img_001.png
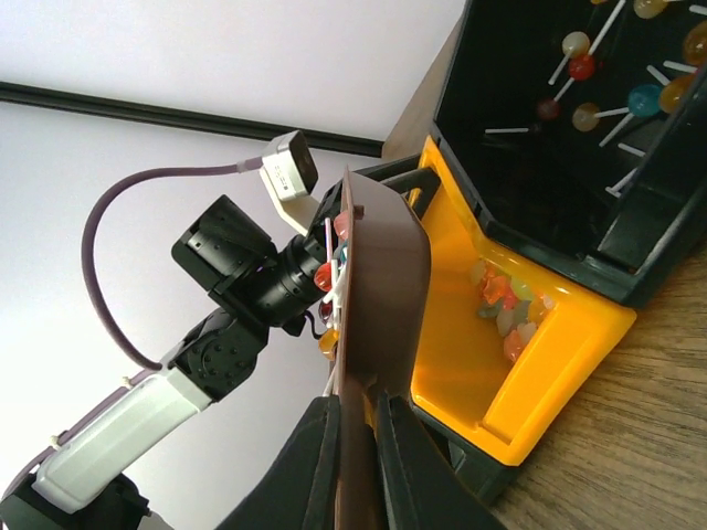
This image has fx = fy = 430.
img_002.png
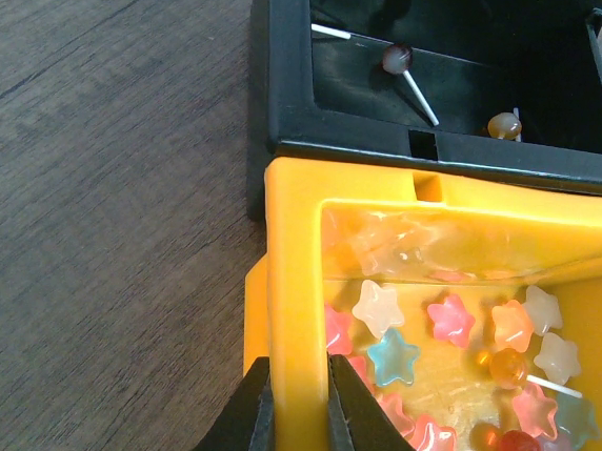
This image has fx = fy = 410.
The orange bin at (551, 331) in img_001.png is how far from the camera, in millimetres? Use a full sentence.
The distance from the camera to the orange bin at (551, 331) in img_001.png is 195 mm.
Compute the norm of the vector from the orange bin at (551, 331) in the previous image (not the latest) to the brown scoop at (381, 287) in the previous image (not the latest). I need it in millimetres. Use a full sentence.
The orange bin at (551, 331) in the previous image (not the latest) and the brown scoop at (381, 287) in the previous image (not the latest) sit about 123 mm from each other.
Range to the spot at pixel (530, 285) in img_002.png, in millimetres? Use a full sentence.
The spot at pixel (530, 285) in img_002.png appears at a camera distance of 185 mm.
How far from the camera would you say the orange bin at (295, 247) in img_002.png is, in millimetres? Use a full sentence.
The orange bin at (295, 247) in img_002.png has a depth from the camera of 77 mm.
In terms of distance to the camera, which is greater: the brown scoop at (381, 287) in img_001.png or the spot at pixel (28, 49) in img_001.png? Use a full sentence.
Of the brown scoop at (381, 287) in img_001.png and the spot at pixel (28, 49) in img_001.png, the camera is farther from the spot at pixel (28, 49) in img_001.png.
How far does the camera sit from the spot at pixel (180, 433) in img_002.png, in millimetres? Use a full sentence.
The spot at pixel (180, 433) in img_002.png sits 130 mm from the camera.
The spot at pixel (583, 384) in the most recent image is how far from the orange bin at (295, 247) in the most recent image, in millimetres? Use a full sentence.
The estimated distance from the spot at pixel (583, 384) in the most recent image to the orange bin at (295, 247) in the most recent image is 167 mm.
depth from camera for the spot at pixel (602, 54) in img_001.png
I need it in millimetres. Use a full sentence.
Along the camera's viewing axis, the spot at pixel (602, 54) in img_001.png is 247 mm out.
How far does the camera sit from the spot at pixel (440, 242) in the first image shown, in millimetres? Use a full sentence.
The spot at pixel (440, 242) in the first image shown appears at a camera distance of 346 mm.
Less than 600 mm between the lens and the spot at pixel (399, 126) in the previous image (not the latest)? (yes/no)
no
